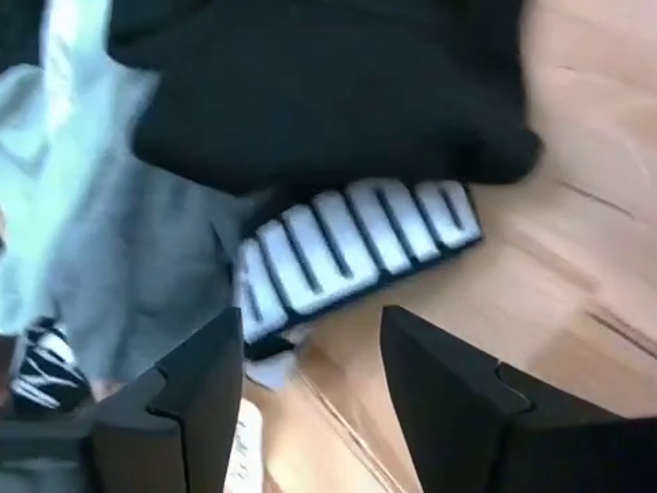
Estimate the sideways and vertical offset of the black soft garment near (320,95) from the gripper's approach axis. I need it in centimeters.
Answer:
0.1 cm to the right, 5.2 cm up.
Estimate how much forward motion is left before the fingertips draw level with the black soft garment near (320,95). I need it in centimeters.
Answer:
~2.5 cm.
